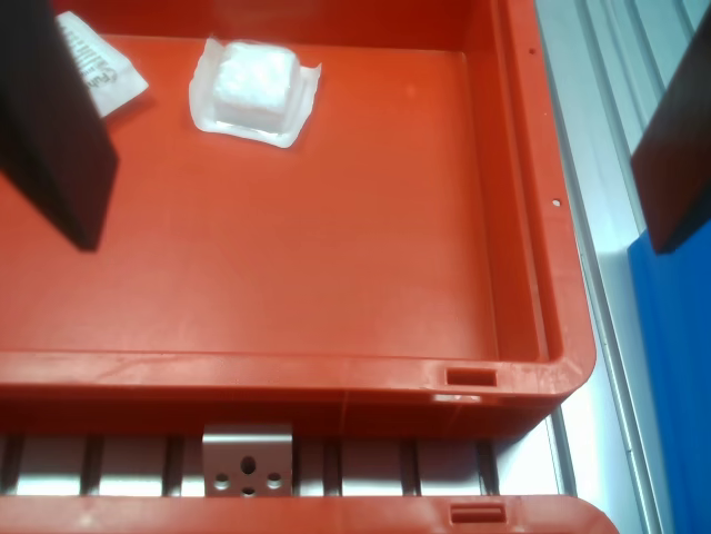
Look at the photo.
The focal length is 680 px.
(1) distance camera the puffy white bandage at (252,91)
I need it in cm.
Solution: I'd estimate 42.3 cm.
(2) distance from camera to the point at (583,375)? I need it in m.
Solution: Estimated at 0.294 m.
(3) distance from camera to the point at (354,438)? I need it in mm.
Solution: 350 mm, roughly.
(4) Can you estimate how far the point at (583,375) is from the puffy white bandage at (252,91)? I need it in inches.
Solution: The distance is about 10.2 in.
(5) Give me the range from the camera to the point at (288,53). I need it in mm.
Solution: It's roughly 438 mm from the lens.
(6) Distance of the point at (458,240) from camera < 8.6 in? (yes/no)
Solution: No
